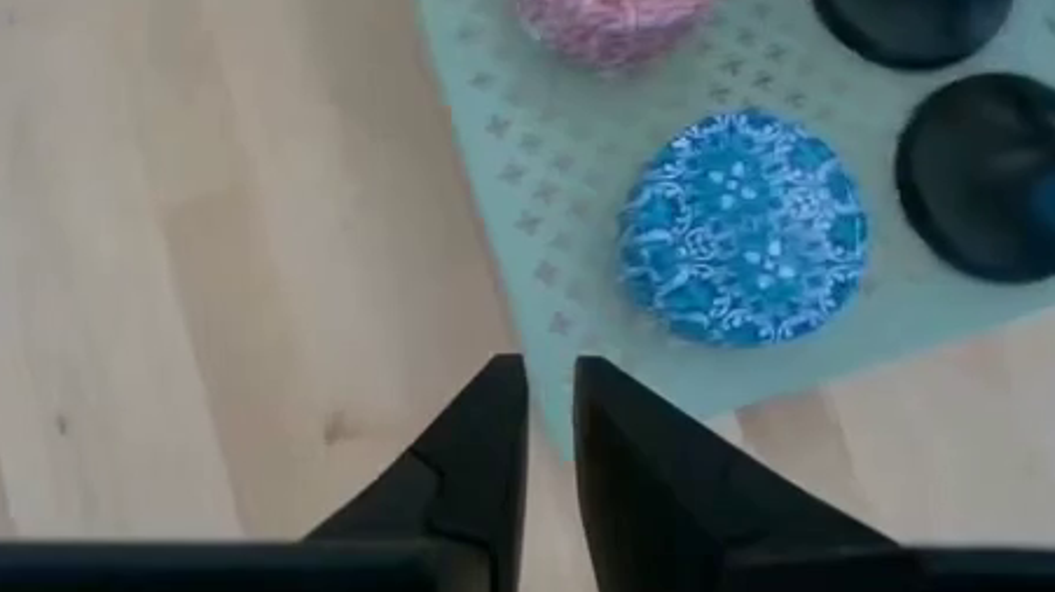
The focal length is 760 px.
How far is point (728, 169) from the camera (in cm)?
19.8
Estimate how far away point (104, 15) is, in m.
0.372
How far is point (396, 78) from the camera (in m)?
0.378
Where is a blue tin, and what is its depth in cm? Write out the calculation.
Position in the image: (747, 230)
Opposite edges: (743, 111), (743, 345)
Span in the image = 345 - 111 = 234 px
Real span: about 6.2 cm
Depth = focal length * real span / span in the image = 760 * 6.2 / 234 = 20.1 cm
